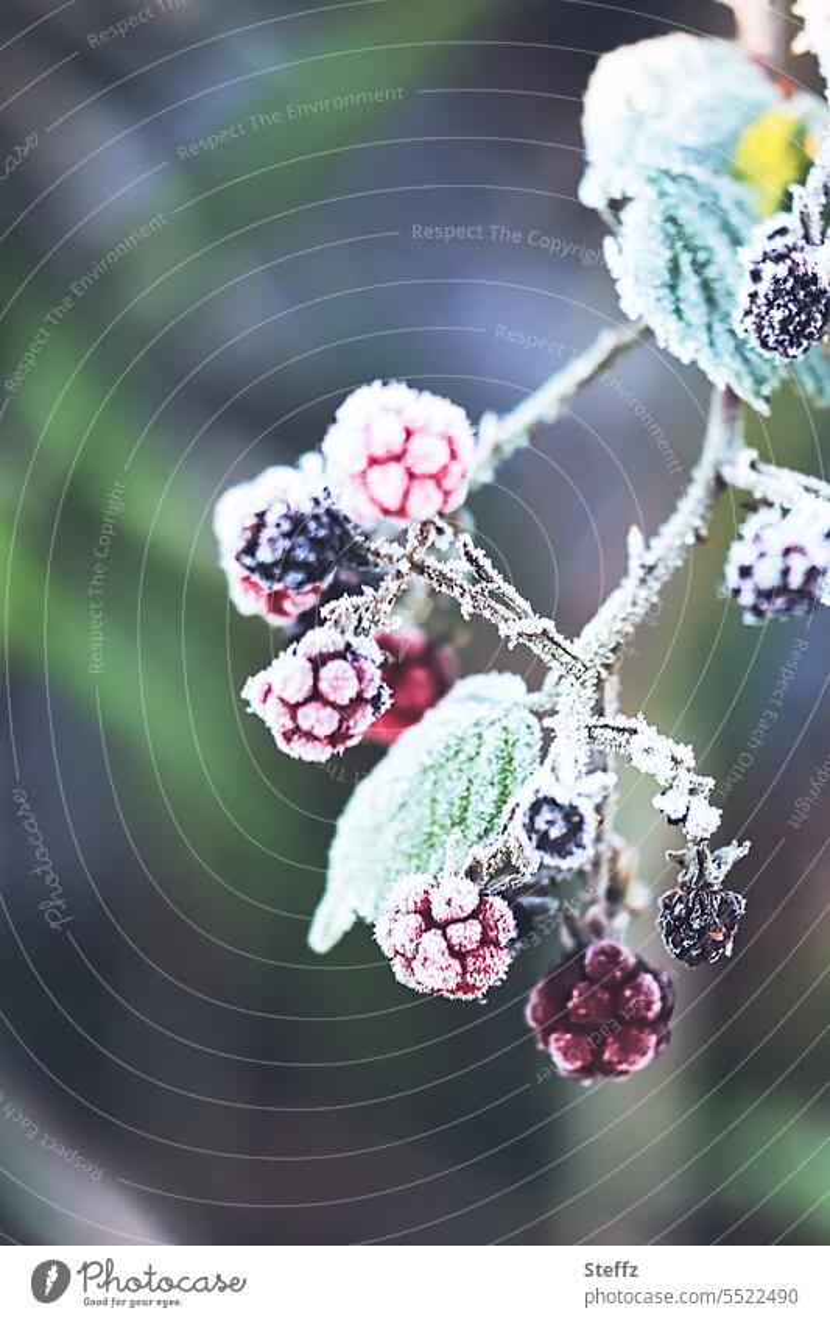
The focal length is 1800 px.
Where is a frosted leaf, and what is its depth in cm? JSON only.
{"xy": [430, 799], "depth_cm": 14.7}
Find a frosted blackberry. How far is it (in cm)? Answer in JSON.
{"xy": [601, 1012], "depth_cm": 15.2}
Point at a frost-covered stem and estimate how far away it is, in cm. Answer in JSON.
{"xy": [665, 541], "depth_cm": 14.9}
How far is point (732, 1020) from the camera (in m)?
0.155
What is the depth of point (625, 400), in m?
0.150
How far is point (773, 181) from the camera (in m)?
0.148
